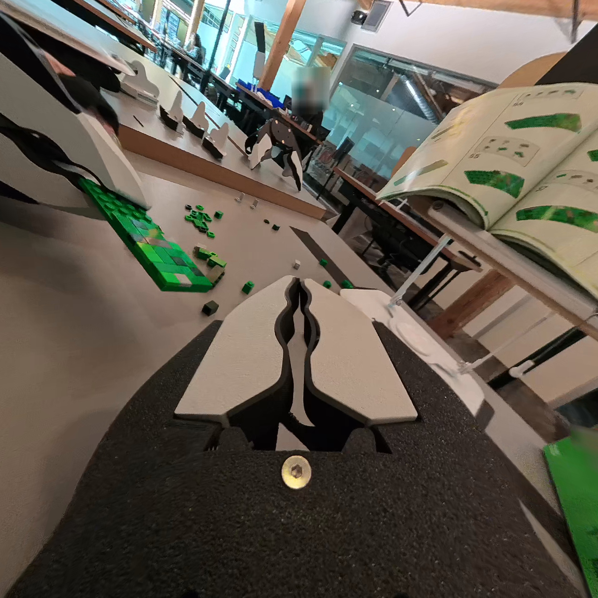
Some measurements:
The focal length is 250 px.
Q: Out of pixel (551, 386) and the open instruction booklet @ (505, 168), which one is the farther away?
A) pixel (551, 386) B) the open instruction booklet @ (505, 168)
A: A
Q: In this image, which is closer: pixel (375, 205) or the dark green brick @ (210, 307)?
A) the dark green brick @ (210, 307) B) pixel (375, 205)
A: A
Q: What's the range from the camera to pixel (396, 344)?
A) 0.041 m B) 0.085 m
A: B
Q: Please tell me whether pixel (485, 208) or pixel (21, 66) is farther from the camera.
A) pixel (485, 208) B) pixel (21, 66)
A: A
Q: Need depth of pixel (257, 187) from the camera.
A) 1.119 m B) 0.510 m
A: B
